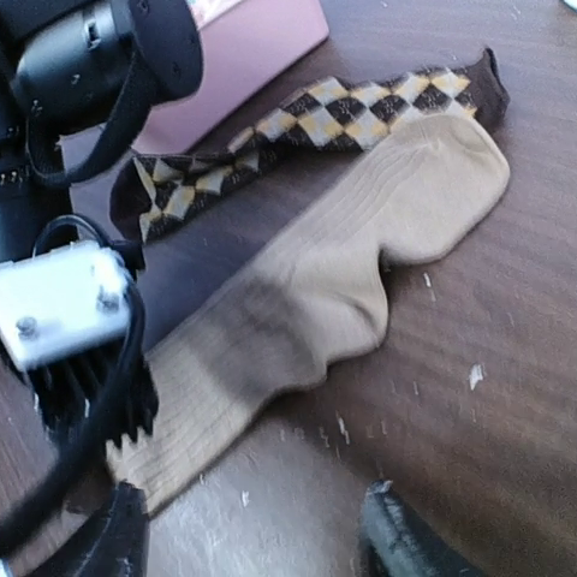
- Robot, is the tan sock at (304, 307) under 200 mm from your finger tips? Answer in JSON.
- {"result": true}
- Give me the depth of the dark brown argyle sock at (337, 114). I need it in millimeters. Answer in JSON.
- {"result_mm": 241}
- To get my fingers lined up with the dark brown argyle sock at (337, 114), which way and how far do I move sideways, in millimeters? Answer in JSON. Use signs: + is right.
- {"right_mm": 56}
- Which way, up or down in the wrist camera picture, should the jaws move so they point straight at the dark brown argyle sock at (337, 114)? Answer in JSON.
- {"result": "up"}
